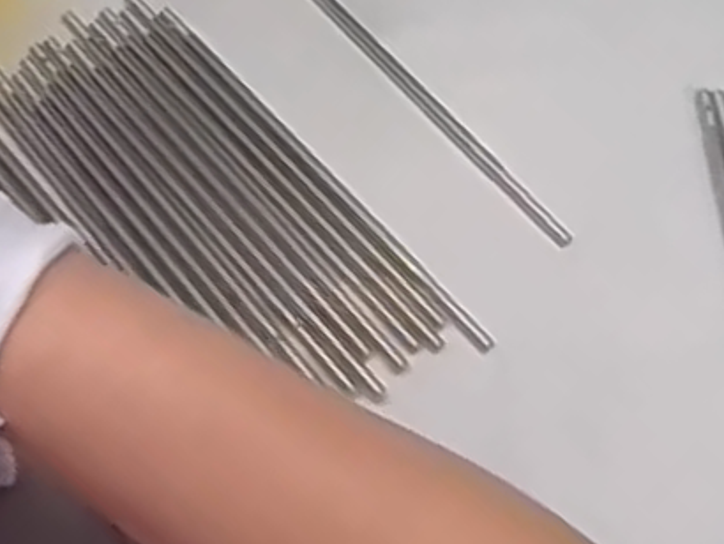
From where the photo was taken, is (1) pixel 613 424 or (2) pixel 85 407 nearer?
(2) pixel 85 407

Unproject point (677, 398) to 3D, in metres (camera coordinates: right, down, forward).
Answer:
(0.102, 0.041, 0.372)

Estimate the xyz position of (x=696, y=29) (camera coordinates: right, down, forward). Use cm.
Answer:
(13.2, -9.6, 44.7)

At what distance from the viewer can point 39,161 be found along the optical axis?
42.4cm

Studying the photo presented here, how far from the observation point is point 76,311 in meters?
0.250

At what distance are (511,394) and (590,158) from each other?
0.330 feet

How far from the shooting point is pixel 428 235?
40.9 cm

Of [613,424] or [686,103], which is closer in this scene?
[613,424]

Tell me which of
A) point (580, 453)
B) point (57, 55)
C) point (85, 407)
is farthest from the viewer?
point (57, 55)

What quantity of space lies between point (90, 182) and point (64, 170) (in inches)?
0.44

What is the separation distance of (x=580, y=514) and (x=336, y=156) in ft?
0.518

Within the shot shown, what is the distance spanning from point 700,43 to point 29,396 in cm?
30.5

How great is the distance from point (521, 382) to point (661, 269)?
0.065m

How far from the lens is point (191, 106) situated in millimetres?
438

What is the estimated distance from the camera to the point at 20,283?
246mm

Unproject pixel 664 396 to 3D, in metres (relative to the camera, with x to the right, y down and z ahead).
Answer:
(0.098, 0.040, 0.373)

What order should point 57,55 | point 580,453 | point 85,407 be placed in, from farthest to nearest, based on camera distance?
point 57,55 > point 580,453 > point 85,407

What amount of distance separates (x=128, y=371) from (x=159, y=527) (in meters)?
0.040

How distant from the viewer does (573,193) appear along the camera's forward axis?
41.4 cm

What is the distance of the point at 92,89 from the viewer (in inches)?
17.31

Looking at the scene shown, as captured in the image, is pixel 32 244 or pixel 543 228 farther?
pixel 543 228

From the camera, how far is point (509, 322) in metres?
0.390

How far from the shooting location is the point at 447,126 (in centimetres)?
43.2
